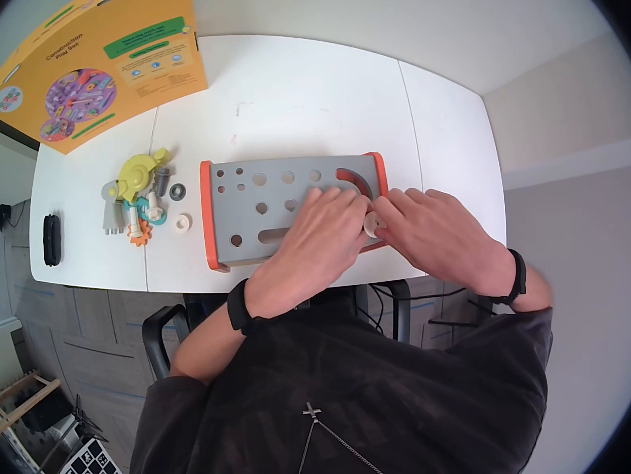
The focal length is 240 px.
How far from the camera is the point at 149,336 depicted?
1.210 ft

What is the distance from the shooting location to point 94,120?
29.5 centimetres

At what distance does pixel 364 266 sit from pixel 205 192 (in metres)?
0.342

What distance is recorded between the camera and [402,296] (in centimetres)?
51.0

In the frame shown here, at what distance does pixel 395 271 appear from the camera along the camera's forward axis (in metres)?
0.505

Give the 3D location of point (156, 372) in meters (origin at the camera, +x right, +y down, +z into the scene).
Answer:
(-0.324, 0.285, 0.365)

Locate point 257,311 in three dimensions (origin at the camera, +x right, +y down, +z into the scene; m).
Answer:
(-0.058, 0.076, 0.235)

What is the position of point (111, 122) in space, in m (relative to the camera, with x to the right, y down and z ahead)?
(-0.428, -0.242, 0.332)

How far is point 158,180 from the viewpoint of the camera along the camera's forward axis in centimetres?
37.5

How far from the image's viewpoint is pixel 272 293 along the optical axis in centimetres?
23.4

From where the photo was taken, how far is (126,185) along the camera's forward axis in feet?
1.115

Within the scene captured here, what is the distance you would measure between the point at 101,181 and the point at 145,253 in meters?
0.175

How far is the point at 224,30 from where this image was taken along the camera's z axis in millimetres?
392

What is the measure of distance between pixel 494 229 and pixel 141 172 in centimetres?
93.2

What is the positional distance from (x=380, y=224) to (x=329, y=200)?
7.4cm

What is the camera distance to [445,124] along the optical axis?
1.892 ft

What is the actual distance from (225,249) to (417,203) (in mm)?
230

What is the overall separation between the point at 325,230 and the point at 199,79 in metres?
0.403
